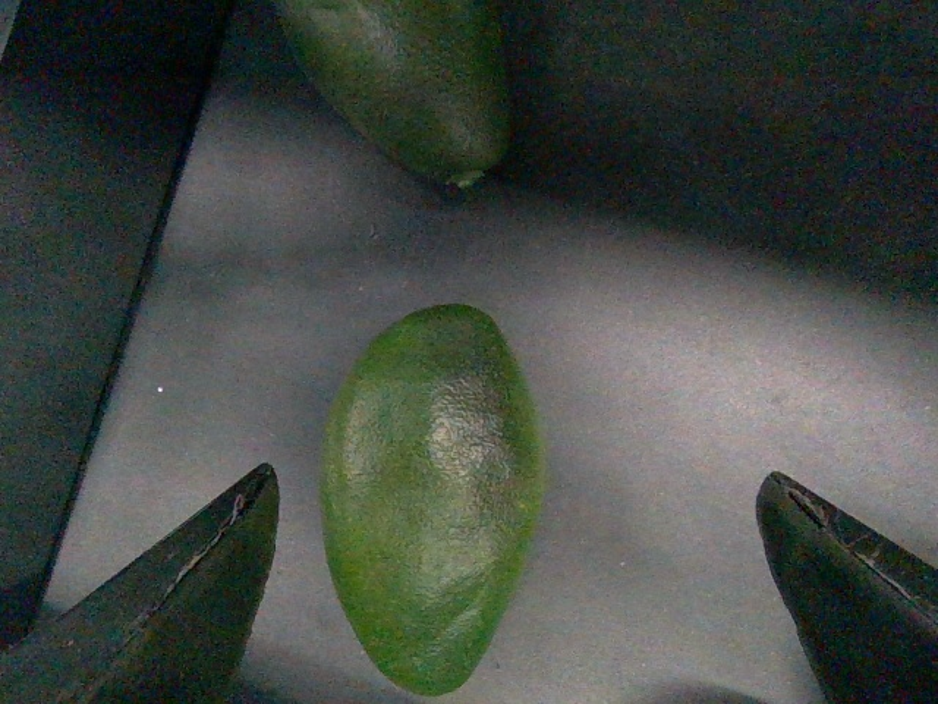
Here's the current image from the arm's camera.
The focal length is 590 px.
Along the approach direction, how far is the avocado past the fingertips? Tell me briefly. The avocado: 0.019 meters.
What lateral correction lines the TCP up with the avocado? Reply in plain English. 0.016 meters to the left to line up with the avocado.
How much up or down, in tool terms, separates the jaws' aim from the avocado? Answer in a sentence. Moving 0.021 meters down aligns it.
